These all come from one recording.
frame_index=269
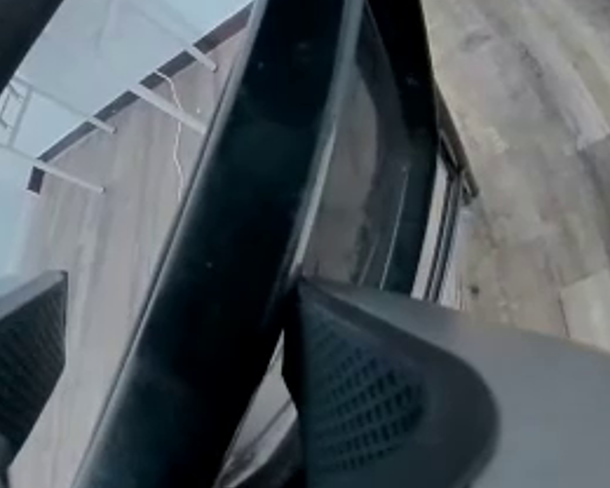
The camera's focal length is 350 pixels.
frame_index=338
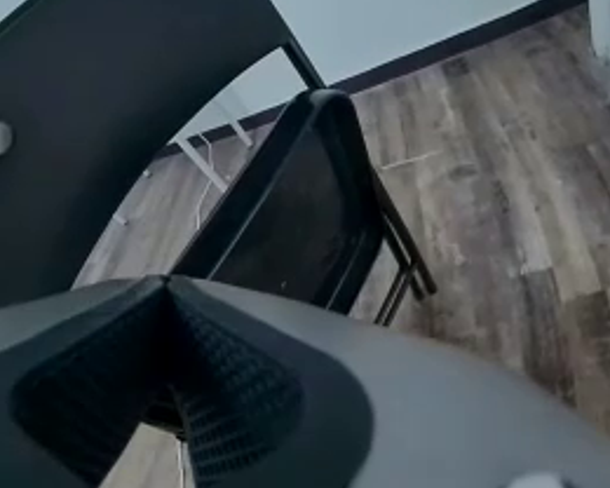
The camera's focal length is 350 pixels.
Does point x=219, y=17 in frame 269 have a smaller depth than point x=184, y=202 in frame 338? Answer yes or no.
Yes.

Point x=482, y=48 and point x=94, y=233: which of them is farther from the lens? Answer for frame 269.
Point x=94, y=233.

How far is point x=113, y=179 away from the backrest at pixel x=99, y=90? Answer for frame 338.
~0.08 m.

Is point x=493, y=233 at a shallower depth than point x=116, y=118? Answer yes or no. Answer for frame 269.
Yes.

